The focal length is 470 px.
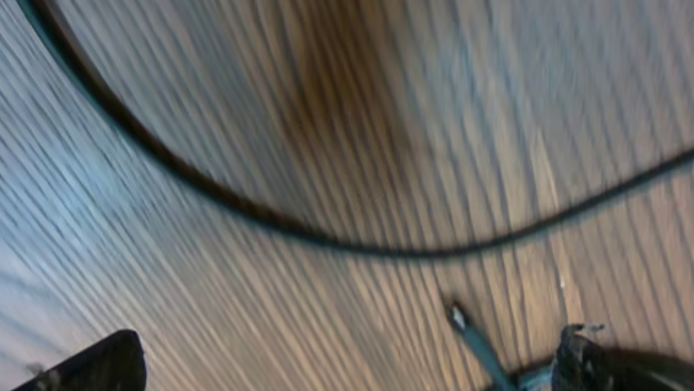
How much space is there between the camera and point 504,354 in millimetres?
183

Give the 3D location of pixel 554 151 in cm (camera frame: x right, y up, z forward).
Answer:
(6.5, 1.4, 14.6)

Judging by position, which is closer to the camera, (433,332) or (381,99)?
(381,99)

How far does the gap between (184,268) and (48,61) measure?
0.234ft

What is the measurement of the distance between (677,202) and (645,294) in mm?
39

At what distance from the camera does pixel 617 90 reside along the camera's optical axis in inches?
5.45

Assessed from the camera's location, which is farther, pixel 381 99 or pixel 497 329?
pixel 497 329

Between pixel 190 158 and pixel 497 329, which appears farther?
pixel 497 329

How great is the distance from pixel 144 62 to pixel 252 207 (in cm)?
5.1

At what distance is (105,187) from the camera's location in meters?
0.139

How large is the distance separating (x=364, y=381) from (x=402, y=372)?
0.015 metres

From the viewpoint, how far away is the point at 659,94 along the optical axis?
14.0 cm

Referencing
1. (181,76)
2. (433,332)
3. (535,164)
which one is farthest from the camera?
(433,332)

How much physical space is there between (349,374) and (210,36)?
130 mm

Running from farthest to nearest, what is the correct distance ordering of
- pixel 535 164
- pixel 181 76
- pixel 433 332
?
1. pixel 433 332
2. pixel 535 164
3. pixel 181 76

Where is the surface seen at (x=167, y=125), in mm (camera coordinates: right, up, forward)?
(-51, 20, 133)

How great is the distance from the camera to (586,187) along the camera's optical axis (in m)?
0.152

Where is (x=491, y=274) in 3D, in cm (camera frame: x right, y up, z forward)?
(5.1, -2.8, 16.5)

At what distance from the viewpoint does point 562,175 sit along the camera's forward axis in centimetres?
15.0

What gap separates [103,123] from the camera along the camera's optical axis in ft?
0.430

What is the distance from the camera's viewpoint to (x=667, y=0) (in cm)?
12.8

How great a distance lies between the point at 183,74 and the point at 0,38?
4.5 cm

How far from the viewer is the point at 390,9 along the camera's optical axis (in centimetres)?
12.3
